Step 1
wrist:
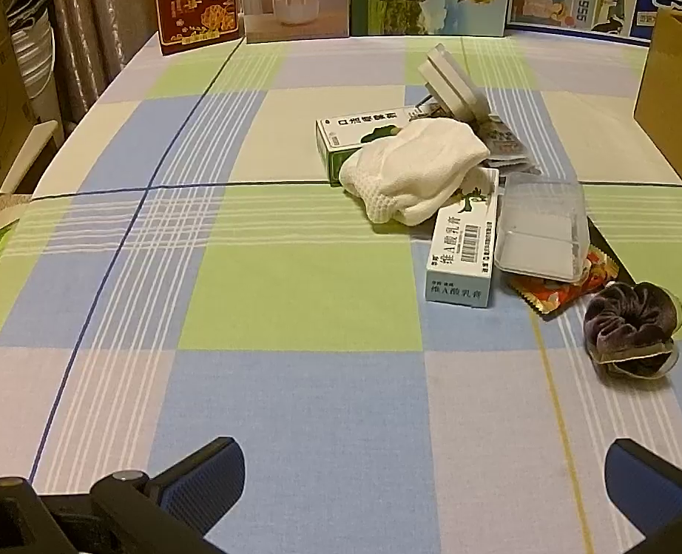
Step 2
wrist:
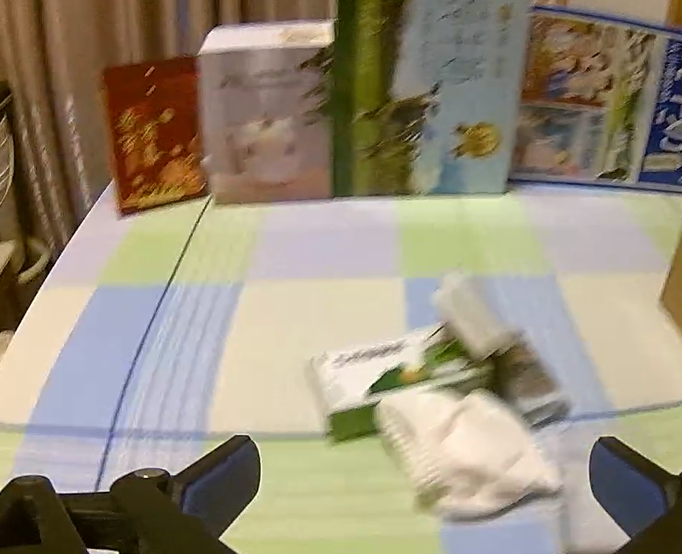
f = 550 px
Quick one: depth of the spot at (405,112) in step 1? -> 451 mm.
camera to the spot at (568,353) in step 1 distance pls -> 300 mm.
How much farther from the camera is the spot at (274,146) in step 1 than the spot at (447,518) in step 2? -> 182 mm.
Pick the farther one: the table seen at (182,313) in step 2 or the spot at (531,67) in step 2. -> The spot at (531,67) in step 2.
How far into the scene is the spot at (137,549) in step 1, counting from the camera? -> 74 mm.
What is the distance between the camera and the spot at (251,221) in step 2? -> 577 mm.
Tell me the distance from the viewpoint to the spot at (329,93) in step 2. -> 540 mm.
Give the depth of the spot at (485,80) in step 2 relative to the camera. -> 540 mm.
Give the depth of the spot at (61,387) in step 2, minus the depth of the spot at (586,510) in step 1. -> 160 mm.
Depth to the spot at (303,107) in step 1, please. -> 529 mm.
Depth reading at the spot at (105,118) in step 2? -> 530 mm.
